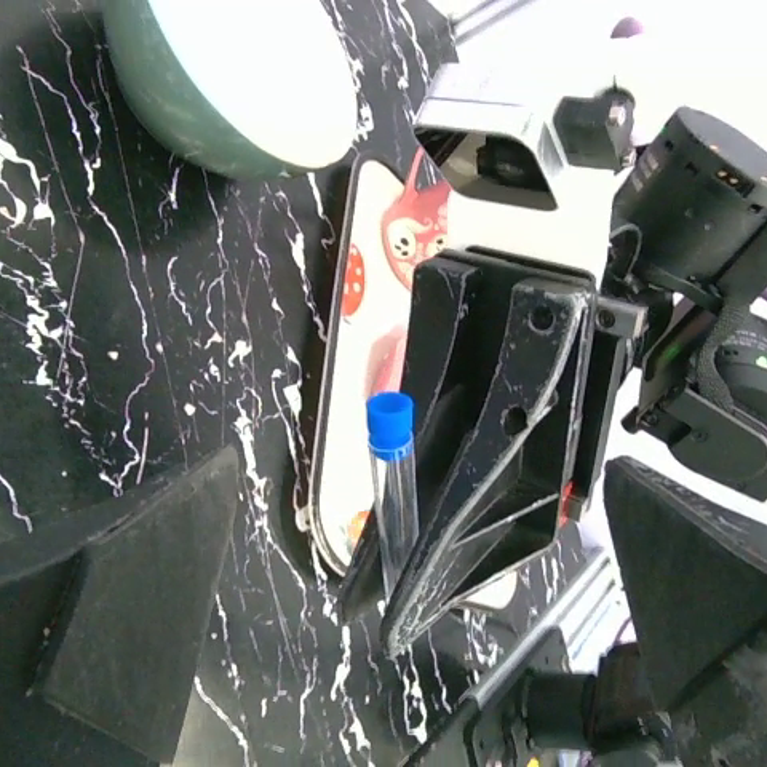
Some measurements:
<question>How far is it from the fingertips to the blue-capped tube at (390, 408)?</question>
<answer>My estimate: 24 millimeters.</answer>
